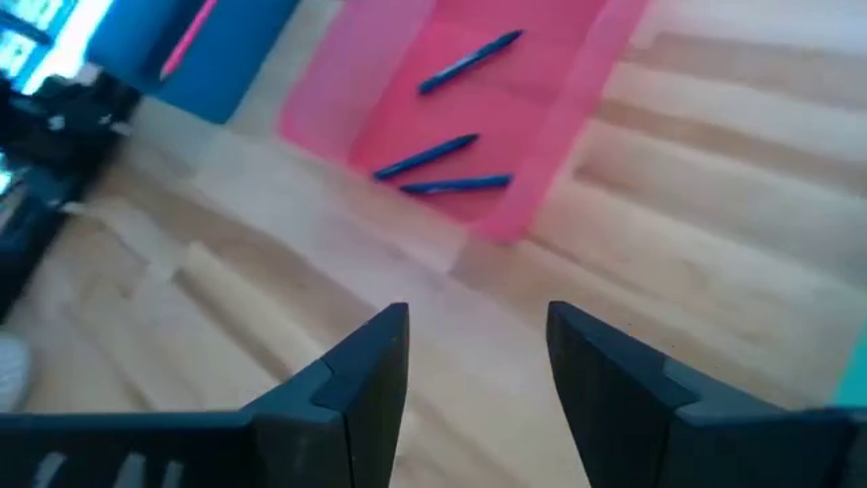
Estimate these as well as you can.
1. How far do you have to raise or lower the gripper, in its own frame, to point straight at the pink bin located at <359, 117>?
Up 28 millimetres.
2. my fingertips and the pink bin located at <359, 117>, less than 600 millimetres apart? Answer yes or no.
Yes.
